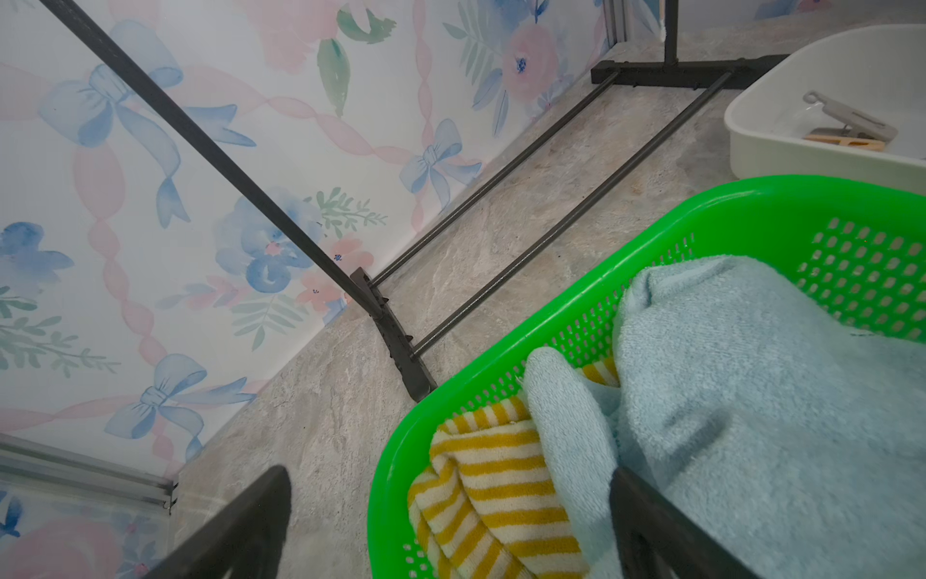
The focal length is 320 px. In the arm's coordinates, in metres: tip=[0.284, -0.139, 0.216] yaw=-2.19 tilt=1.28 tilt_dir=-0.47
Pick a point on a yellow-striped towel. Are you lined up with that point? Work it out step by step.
Yellow-striped towel: at (486, 513)
Where the gripper would land, going straight down: (572, 555)
Offset right in the image ≈ -0.048 m
Offset up in the image ≈ 0.023 m
Image right, in the arm's axes = (cos(yaw), sin(yaw)) = (cos(-2.19), sin(-2.19)) = (-0.580, -0.814)
Image up, in the arm's axes = (-sin(yaw), cos(yaw)) = (0.814, -0.580)
Move = offset right · image right + offset up · image up = -0.048 · (-0.580, -0.814) + 0.023 · (0.814, -0.580) = (0.047, 0.026) m
New position = tip + move = (0.284, -0.139) + (0.047, 0.026) = (0.331, -0.113) m
Length of the move = √(0.047² + 0.026²) = 0.054 m
Lined up (within 0.02 m)? 0.054 ≥ 0.02, so no
